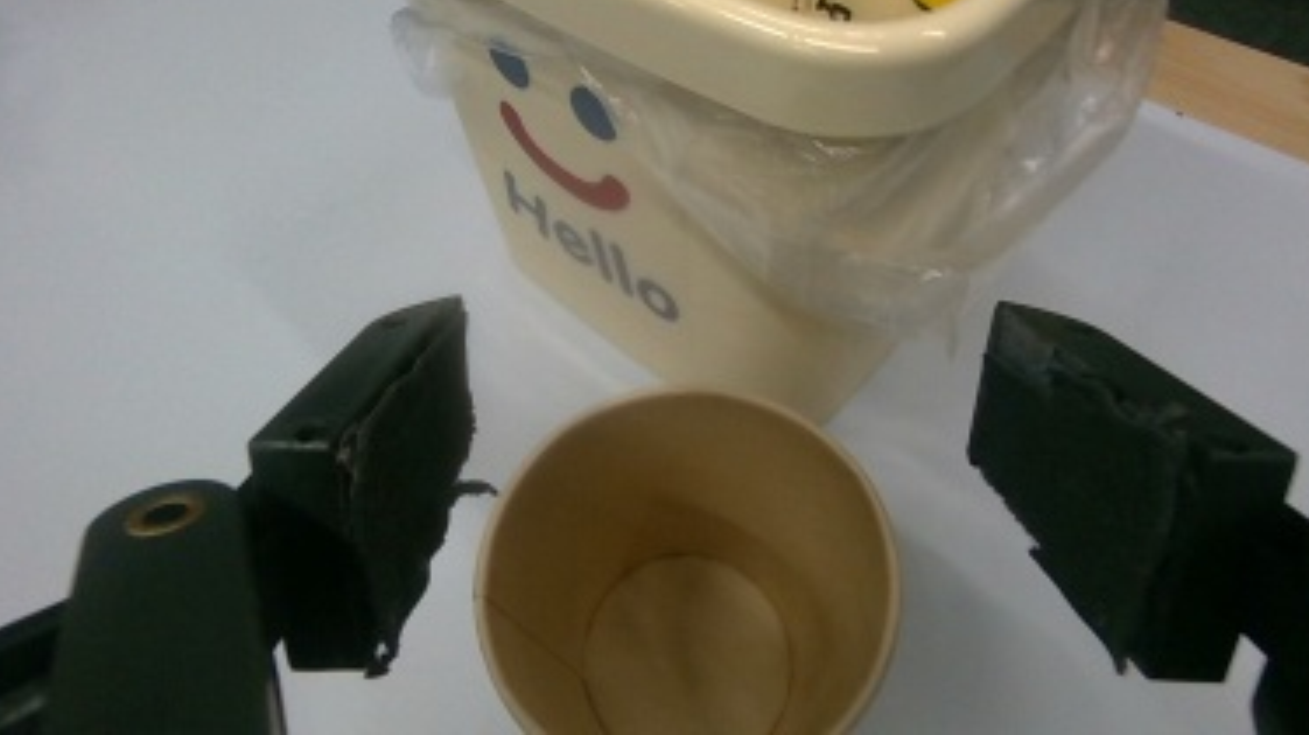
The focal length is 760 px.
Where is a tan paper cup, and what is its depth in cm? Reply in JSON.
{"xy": [691, 572], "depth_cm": 21.1}
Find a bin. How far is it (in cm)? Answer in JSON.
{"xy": [775, 145], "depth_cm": 13.1}
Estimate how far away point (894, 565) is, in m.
0.13
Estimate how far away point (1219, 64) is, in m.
0.36
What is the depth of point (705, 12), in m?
0.12
